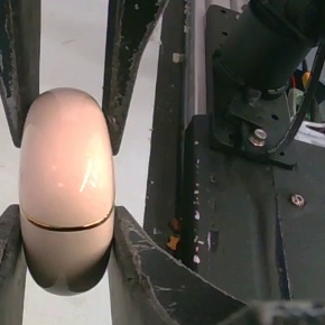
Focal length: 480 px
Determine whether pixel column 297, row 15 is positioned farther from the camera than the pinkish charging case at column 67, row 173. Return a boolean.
true
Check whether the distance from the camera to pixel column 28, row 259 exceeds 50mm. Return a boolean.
true
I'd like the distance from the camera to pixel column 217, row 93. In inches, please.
around 15.8in
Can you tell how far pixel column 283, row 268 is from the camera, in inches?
around 12.7in
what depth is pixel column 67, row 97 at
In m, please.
around 0.121m
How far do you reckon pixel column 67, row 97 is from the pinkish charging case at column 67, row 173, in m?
around 0.024m
